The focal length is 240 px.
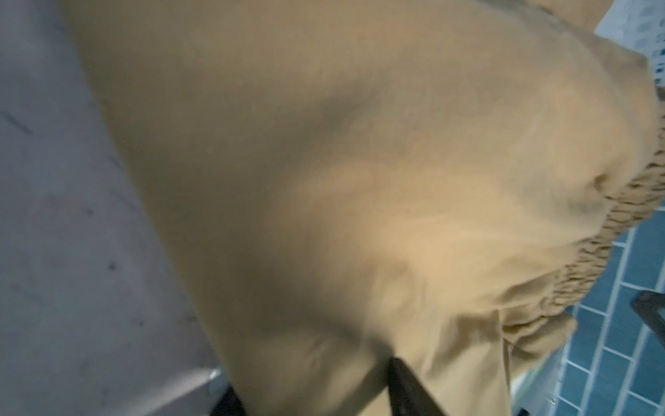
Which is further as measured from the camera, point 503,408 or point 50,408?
point 503,408

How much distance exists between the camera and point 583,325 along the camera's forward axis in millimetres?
483

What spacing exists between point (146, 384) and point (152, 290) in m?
0.03

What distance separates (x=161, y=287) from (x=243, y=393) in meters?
0.04

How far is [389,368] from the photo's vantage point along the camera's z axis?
8.6cm

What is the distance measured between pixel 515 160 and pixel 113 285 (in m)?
0.13

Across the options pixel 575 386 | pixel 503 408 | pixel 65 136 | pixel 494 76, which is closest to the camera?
pixel 65 136

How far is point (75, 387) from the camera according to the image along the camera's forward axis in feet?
0.20

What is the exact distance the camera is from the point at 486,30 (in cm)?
7.5

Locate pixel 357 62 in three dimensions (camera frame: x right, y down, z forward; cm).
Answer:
(0.6, -3.3, 6.3)

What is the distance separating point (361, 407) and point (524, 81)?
11.1 centimetres

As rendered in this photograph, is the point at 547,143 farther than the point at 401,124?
Yes

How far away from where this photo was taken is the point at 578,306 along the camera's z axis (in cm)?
48.5

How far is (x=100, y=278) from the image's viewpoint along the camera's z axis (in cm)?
6.1

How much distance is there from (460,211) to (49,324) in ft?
0.38

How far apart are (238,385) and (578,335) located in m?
0.69

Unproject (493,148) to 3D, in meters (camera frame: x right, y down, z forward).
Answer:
(0.050, -0.017, 0.079)

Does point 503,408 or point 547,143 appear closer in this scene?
point 547,143

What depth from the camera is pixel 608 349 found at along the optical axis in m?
0.46

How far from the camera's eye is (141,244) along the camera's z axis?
65mm

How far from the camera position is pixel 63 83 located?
5.3 centimetres

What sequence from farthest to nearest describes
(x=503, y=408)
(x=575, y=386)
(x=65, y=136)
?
(x=575, y=386)
(x=503, y=408)
(x=65, y=136)

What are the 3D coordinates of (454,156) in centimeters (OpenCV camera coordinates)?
(3.5, -1.4, 7.3)
